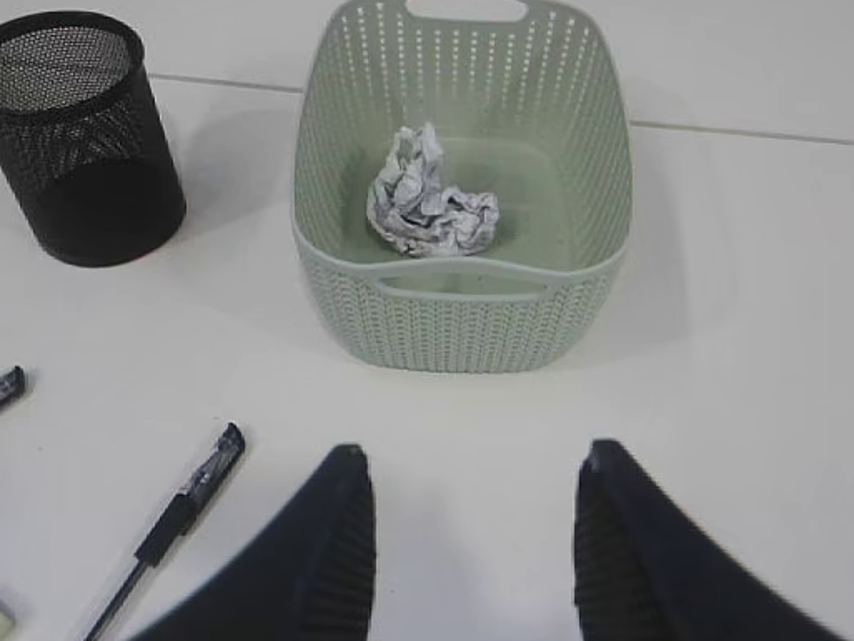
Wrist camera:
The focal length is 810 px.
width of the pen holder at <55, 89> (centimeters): 7.9
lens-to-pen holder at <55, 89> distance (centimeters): 43.8
